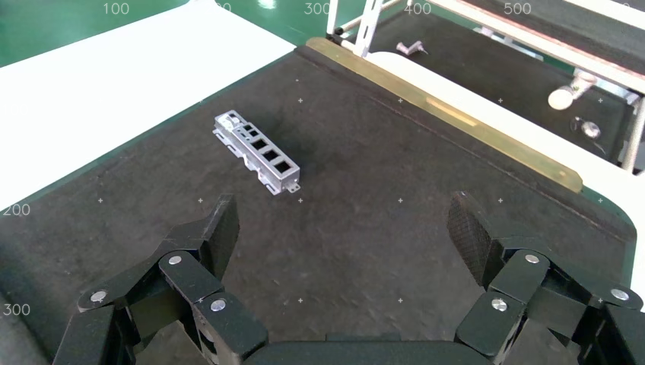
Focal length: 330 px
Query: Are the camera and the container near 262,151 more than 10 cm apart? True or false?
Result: True
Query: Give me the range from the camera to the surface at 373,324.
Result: 29.1 cm
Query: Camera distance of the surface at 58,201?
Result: 31.5 cm
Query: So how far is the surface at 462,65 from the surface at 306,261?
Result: 138.2 cm
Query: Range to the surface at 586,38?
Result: 82.4 cm
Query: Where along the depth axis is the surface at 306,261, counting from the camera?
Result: 31.8 cm
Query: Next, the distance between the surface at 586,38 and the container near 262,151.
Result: 92.8 cm
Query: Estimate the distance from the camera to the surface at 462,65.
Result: 140.9 cm
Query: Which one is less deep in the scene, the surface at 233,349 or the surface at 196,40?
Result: The surface at 233,349
